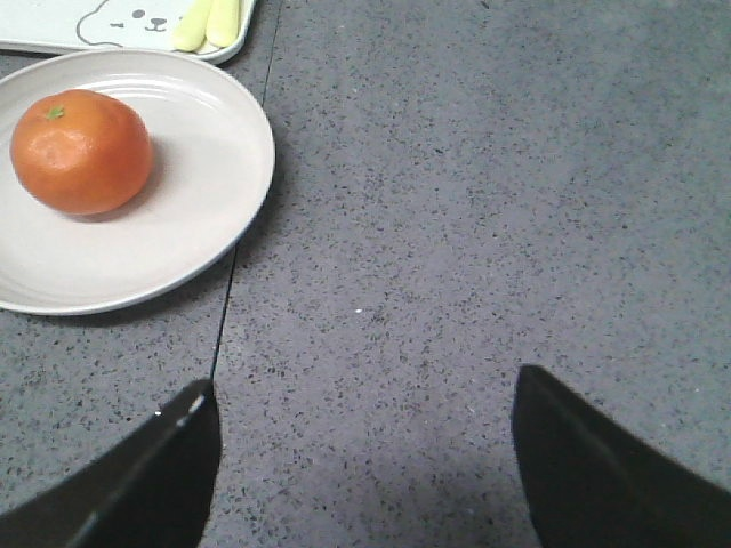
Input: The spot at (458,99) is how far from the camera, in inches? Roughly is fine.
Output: The camera is 16 inches from the spot at (458,99).
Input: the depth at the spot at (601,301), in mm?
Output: Close to 319 millimeters.
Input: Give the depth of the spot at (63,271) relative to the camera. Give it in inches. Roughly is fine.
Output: It's 12 inches away.
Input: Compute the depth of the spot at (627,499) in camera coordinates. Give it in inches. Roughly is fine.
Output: Depth: 3 inches.
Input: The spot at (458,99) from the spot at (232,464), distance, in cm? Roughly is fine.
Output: About 29 centimeters apart.
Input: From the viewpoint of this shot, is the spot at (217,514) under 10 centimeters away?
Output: no
